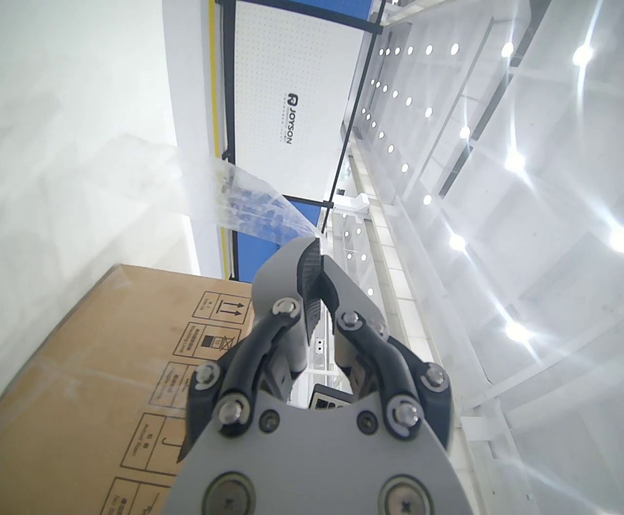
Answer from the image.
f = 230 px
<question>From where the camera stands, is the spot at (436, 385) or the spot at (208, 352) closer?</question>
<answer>The spot at (436, 385).</answer>
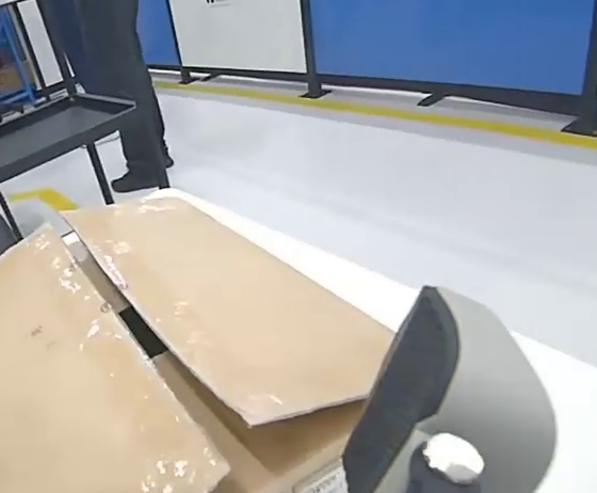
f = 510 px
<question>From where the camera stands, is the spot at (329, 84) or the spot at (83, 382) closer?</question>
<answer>The spot at (83, 382).</answer>
